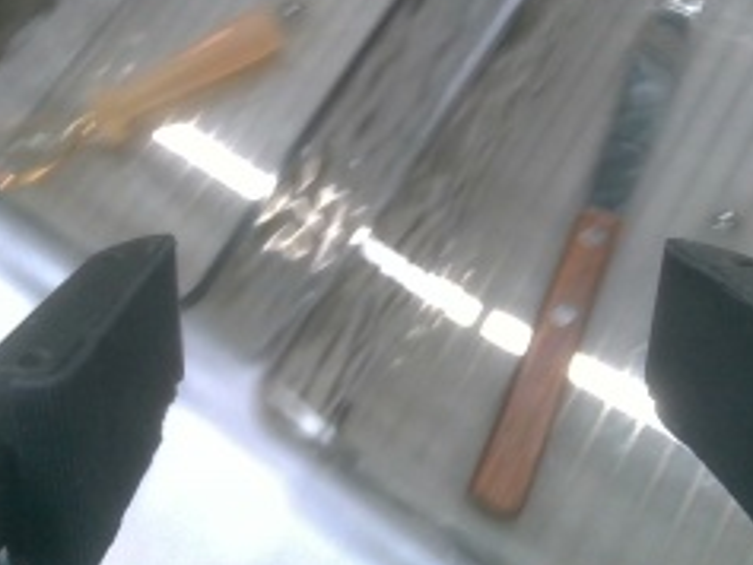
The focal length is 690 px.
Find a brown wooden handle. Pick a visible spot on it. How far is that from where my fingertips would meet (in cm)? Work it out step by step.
Where the fingertips would meet: pixel (406, 269), depth ≈ 11.2 cm
Brown wooden handle: pixel (509, 458), depth ≈ 21.0 cm
Ahead = object depth - fingertip depth = 21.0 - 11.2 = 9.8 cm
Right of the fingertips ≈ 3.9 cm
Down from the fingertips ≈ 6.3 cm
Distance = √(ahead² + right² + down²) = √(9.8² + 3.9² + 6.3²) = 12.3 cm
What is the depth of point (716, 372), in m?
0.084
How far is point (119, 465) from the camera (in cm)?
7.7
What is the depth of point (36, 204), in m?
0.268
